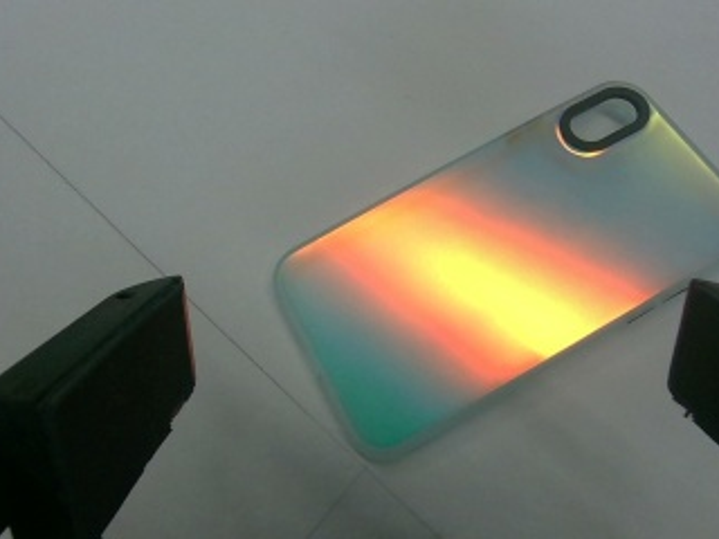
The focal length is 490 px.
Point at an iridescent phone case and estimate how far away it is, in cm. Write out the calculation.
Position in the image: (565, 227)
Edges: (315, 370), (696, 149)
Span in the image = sqrt((696 - 315)**2 + (370 - 149)**2) = 440 px
Real span ~ 15.5 cm
Distance from the camera = focal length * real span / span in the image = 490 * 15.5 / 440 = 17.3 cm
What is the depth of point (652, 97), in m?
0.181
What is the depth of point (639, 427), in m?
0.149
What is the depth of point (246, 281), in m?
0.174
